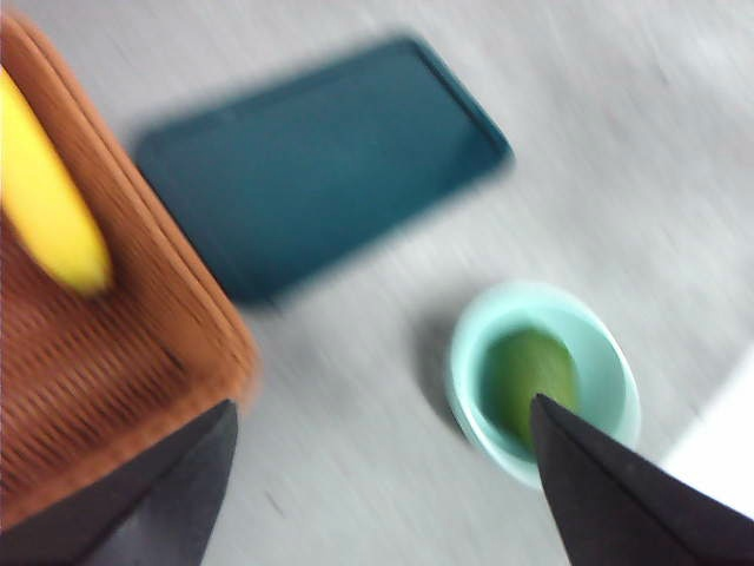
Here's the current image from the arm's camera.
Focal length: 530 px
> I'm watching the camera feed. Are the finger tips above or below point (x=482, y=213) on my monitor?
Below.
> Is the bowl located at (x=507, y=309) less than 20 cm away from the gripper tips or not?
No.
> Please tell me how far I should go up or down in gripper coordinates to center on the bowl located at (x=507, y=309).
Down: 7.0 cm.
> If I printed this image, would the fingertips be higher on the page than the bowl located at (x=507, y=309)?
No.
